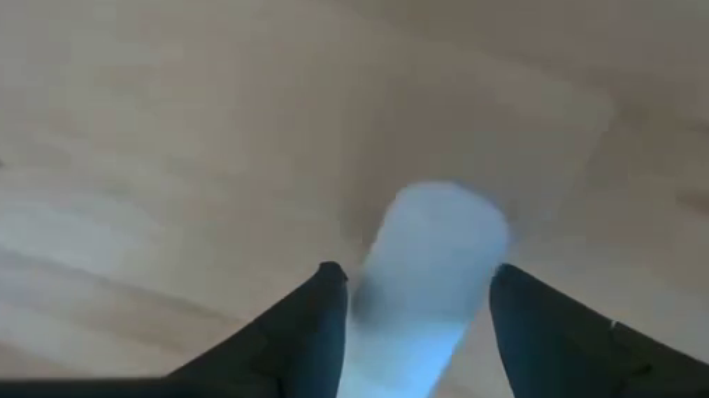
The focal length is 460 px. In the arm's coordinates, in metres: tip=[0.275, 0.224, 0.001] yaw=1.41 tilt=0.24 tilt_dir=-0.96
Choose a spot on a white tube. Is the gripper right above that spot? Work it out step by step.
White tube: pixel (389, 320)
Where the gripper would land: (427, 279)
Gap right in the picture ≈ -0.009 m
Gap up in the picture ≈ -0.015 m
Picture right, in the arm's axes = (cos(yaw), sin(yaw)) = (cos(1.41), sin(1.41)) = (0.160, 0.987)
Picture up, in the arm's axes = (-sin(yaw), cos(yaw)) = (-0.987, 0.160)
Move = gap right × picture right + gap up × picture up = -0.009 × (0.160, 0.987) + (-0.015) × (-0.987, 0.160) = (0.013, -0.011) m
Target = tip + move = (0.275, 0.224) + (0.013, -0.011) = (0.288, 0.213) m
Length of the move = √(0.013² + (-0.011)²) = 0.017 m
Lined up (within 0.02 m)? 0.017 < 0.02, so yes
